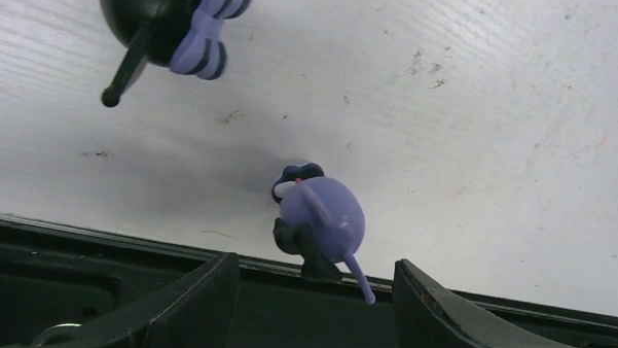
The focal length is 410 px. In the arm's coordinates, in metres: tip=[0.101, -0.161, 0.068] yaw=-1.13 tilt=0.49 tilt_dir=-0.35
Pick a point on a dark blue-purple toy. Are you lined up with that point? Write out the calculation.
Dark blue-purple toy: pixel (321, 225)
Where the gripper would land: (311, 258)
Error right in the picture ~ 0.006 m
Error up in the picture ~ 0.012 m
Picture right, in the arm's axes = (cos(yaw), sin(yaw)) = (cos(-1.13), sin(-1.13)) = (0.427, -0.904)
Picture up, in the arm's axes = (-sin(yaw), cos(yaw)) = (0.904, 0.427)
Move = error right * picture right + error up * picture up = 0.006 * (0.427, -0.904) + 0.012 * (0.904, 0.427) = (0.013, 0.000) m
New position = tip + move = (0.101, -0.161) + (0.013, 0.000) = (0.114, -0.161) m
Distance to move = sqrt(0.013**2 + 0.000**2) = 0.013 m
Lined up (within 0.02 m)? 0.013 < 0.02, so yes
